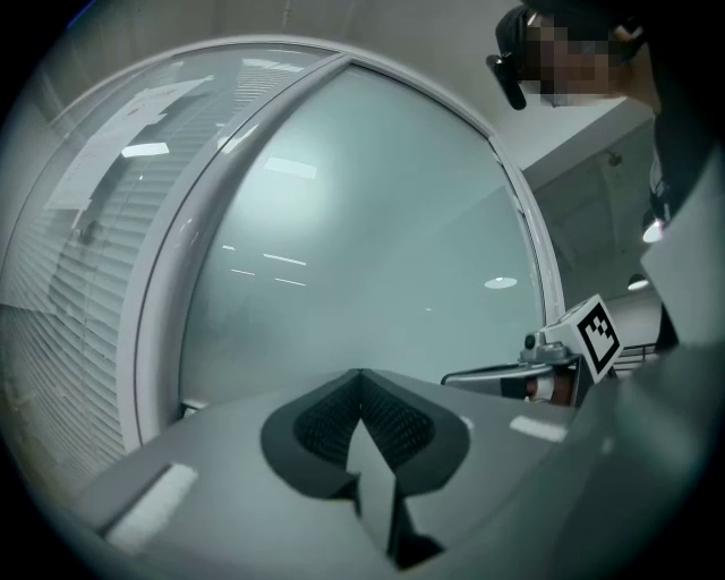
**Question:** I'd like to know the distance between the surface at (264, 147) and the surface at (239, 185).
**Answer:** Roughly 8.7 cm in a straight line.

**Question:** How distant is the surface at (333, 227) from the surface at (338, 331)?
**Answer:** About 13.7 cm.

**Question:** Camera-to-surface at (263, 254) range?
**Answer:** Around 18.6 cm.

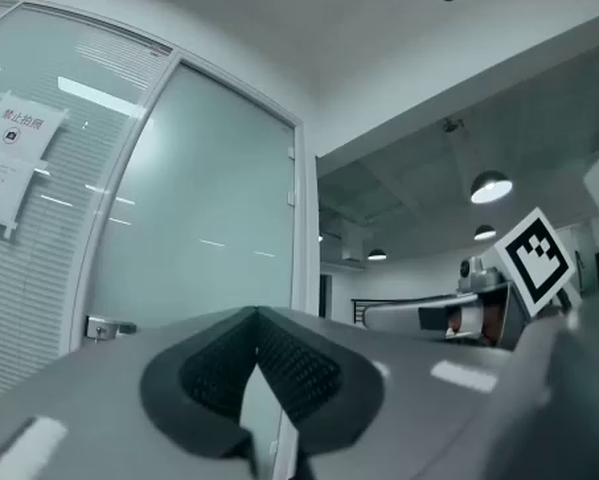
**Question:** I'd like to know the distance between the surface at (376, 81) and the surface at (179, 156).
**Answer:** Roughly 131.9 cm in a straight line.

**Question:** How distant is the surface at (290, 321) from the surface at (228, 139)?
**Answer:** About 95.0 cm.

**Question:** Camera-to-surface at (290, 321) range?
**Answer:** Around 9.9 cm.

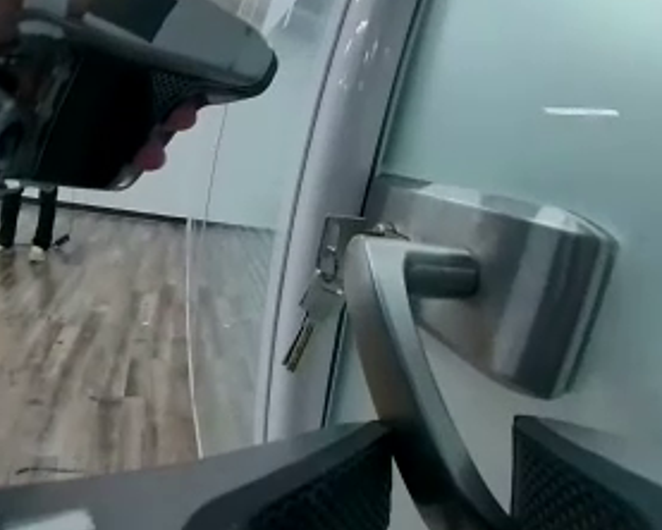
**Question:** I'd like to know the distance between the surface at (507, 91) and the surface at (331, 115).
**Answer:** Roughly 11.1 cm in a straight line.

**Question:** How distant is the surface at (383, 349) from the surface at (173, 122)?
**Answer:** About 15.3 cm.

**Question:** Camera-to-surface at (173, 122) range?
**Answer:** Around 17.8 cm.

